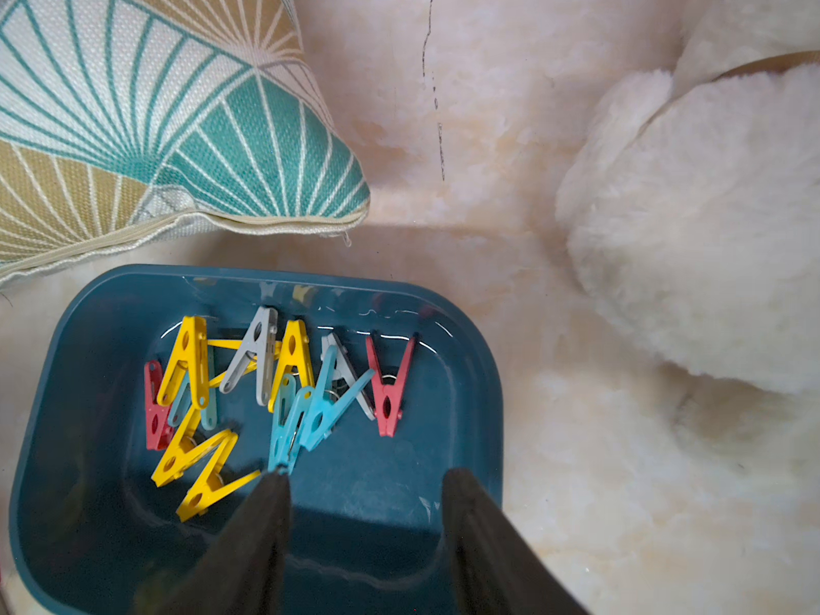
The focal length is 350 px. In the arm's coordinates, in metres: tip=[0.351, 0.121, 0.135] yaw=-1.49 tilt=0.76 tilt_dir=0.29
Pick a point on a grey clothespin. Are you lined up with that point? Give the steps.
Grey clothespin: pixel (343, 366)
Where the gripper would land if lowered straight down: (401, 449)
Gap right in the picture: about -0.033 m
Gap up in the picture: about 0.046 m
Picture right, in the arm's axes = (cos(yaw), sin(yaw)) = (cos(-1.49), sin(-1.49)) = (0.081, -0.997)
Picture up, in the arm's axes = (-sin(yaw), cos(yaw)) = (0.997, 0.081)
Move = gap right * picture right + gap up * picture up = -0.033 * (0.081, -0.997) + 0.046 * (0.997, 0.081) = (0.043, 0.037) m
Goal = tip + move = (0.351, 0.121) + (0.043, 0.037) = (0.394, 0.158) m
Distance to move = sqrt(0.043^2 + 0.037^2) = 0.057 m
Lined up (within 0.02 m)? 0.057 >= 0.02, so no
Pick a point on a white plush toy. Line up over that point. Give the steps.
White plush toy: pixel (705, 193)
Where the gripper would land if lowered straight down: (401, 449)
Gap right in the picture: about 0.116 m
Gap up in the picture: about 0.090 m
Picture right, in the arm's axes = (cos(yaw), sin(yaw)) = (cos(-1.49), sin(-1.49)) = (0.081, -0.997)
Picture up, in the arm's axes = (-sin(yaw), cos(yaw)) = (0.997, 0.081)
Move = gap right * picture right + gap up * picture up = 0.116 * (0.081, -0.997) + 0.090 * (0.997, 0.081) = (0.099, -0.108) m
Goal = tip + move = (0.351, 0.121) + (0.099, -0.108) = (0.450, 0.013) m
Distance to move = sqrt(0.099^2 + (-0.108)^2) = 0.147 m
Already lined up (within 0.02 m)? 0.147 >= 0.02, so no
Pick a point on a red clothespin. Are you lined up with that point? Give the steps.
Red clothespin: pixel (159, 430)
Where the gripper would land if lowered straight down: (401, 449)
Gap right in the picture: about -0.162 m
Gap up in the picture: about 0.008 m
Picture right, in the arm's axes = (cos(yaw), sin(yaw)) = (cos(-1.49), sin(-1.49)) = (0.081, -0.997)
Picture up, in the arm's axes = (-sin(yaw), cos(yaw)) = (0.997, 0.081)
Move = gap right * picture right + gap up * picture up = -0.162 * (0.081, -0.997) + 0.008 * (0.997, 0.081) = (-0.005, 0.162) m
Goal = tip + move = (0.351, 0.121) + (-0.005, 0.162) = (0.346, 0.283) m
Distance to move = sqrt((-0.005)^2 + 0.162^2) = 0.162 m
Lined up (within 0.02 m)? 0.162 >= 0.02, so no
